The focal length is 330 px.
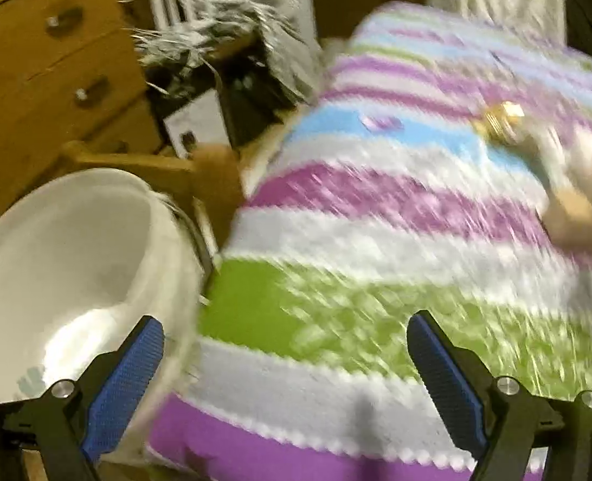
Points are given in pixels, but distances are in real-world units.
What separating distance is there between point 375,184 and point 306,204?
0.195 ft

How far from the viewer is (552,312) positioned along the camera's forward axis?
0.164m

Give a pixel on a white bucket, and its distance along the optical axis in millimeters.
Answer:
(78, 253), 308 millimeters

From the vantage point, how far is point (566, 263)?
188 mm

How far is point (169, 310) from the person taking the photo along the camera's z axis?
0.184m

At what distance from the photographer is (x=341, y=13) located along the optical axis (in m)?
2.068

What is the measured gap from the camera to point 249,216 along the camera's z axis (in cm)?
25.1

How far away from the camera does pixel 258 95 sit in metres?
1.172

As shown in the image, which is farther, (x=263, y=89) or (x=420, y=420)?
(x=263, y=89)

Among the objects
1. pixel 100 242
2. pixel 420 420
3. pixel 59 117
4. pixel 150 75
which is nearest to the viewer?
pixel 420 420

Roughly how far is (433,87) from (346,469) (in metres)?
0.455

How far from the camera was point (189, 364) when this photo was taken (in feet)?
0.586

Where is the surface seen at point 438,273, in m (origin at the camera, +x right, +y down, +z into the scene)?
(0.087, 0.021, 0.191)

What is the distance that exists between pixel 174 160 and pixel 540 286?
1.039ft

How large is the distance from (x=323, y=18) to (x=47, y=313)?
2.586 meters

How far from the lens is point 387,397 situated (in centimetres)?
14.2

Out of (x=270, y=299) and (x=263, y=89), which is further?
(x=263, y=89)

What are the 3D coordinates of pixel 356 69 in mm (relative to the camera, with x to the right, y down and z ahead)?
(92, -253, 444)
